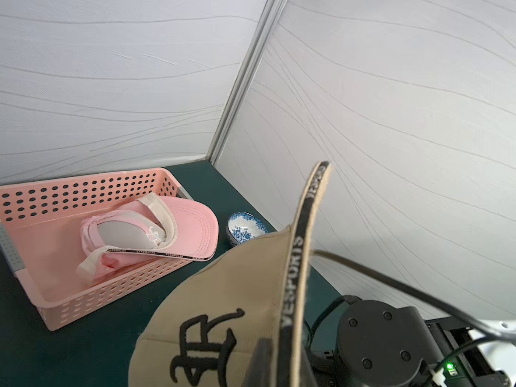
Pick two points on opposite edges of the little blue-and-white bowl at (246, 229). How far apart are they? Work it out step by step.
Physical size: about 9.3 cm
Edge pixels: (227, 232), (259, 220)
Apparent size = sqrt((259 - 227)^2 + (232 - 220)^2) = 34 px
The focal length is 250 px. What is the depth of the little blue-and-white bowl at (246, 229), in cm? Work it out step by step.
Depth = focal length * physical size / apparent size = 250 * 9.3 / 34 = 68.4 cm
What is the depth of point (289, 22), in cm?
65.2
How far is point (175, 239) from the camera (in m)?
0.464
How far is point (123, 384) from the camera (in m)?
0.349
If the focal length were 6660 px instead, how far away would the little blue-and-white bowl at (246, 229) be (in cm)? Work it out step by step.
Depth = focal length * physical size / apparent size = 6660 * 9.3 / 34 = 1821.7 cm
